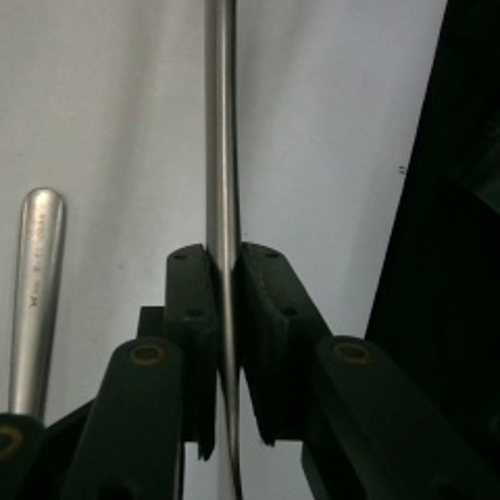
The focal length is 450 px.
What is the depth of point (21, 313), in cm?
14.6
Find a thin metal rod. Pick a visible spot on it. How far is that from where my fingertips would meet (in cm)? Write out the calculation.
Where the fingertips would meet: at (223, 280), depth ≈ 11.4 cm
Thin metal rod: at (40, 265), depth ≈ 14.9 cm
Ahead = object depth - fingertip depth = 14.9 - 11.4 = 3.5 cm
Right of the fingertips ≈ -5.7 cm
Down from the fingertips ≈ -0.3 cm
Distance = sqrt(ahead^2 + right^2 + down^2) = sqrt(3.5^2 + (-5.7)^2 + (-0.3)^2) = 6.7 cm
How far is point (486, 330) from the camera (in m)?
0.223
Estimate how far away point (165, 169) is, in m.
0.156
